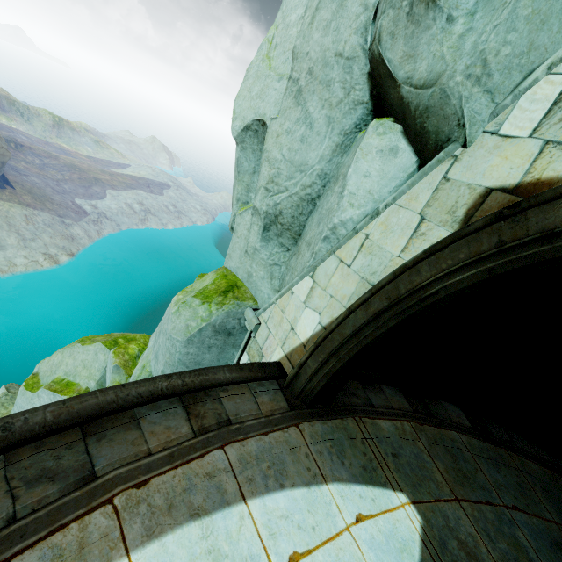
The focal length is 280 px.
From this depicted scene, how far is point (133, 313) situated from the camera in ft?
101

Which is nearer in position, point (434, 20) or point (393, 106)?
point (434, 20)

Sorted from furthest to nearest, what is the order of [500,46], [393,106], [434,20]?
[393,106] → [434,20] → [500,46]

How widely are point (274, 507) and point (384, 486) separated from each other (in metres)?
1.42

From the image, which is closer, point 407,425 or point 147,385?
point 147,385

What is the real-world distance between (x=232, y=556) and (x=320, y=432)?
1.61 m

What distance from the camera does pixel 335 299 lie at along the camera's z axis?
346cm

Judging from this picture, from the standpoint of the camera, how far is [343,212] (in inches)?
130

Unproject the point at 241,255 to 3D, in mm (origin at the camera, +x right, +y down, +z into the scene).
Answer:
(-841, -558, 6051)

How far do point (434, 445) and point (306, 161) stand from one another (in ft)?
15.2

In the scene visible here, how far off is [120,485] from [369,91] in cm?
475

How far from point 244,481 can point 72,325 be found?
88.3 ft

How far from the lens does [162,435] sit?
269cm

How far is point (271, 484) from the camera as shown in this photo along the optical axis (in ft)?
8.89

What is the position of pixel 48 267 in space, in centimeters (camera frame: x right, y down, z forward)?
(-2192, -128, 2652)

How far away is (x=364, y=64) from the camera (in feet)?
11.1

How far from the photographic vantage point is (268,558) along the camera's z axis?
2.22 m

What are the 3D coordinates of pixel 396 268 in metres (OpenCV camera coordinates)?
(1.12, -0.12, 2.72)

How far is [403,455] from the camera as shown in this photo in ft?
12.2

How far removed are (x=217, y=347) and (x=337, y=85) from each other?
16.2 feet

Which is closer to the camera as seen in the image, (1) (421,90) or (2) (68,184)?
(1) (421,90)

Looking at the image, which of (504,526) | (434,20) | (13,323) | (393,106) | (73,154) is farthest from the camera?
(73,154)

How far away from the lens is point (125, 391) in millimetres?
2826
